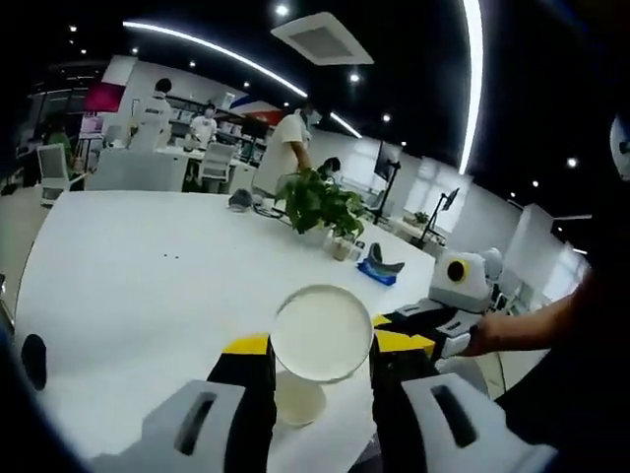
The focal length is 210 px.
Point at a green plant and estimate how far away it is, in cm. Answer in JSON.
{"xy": [318, 202], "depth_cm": 77.9}
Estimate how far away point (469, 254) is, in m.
0.19
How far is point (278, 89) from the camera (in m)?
4.30
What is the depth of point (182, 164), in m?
2.13
